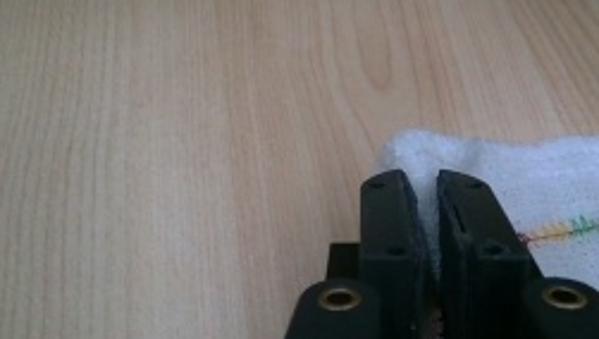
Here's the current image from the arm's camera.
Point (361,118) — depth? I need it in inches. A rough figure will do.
6 inches
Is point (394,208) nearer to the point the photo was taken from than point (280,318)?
Yes
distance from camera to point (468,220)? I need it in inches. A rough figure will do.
3 inches
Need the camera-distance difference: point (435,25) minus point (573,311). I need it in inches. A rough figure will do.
4 inches
